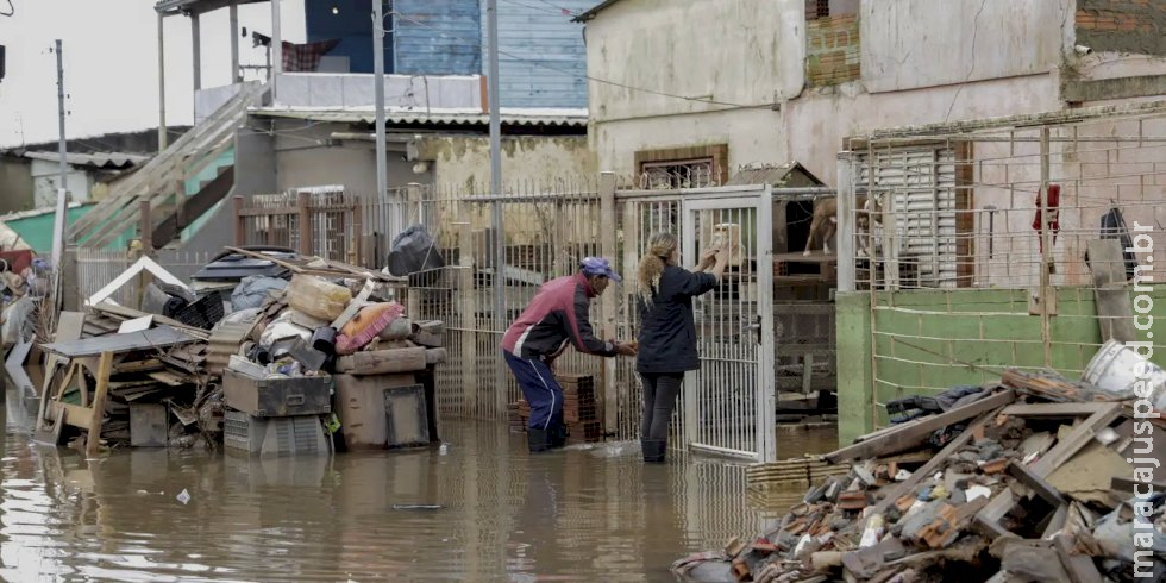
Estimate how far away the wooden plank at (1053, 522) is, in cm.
765.2
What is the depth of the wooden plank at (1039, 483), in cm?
778.9
